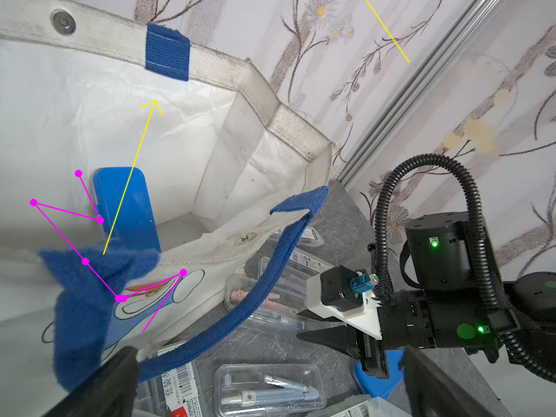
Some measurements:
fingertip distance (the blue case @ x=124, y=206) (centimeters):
23.3
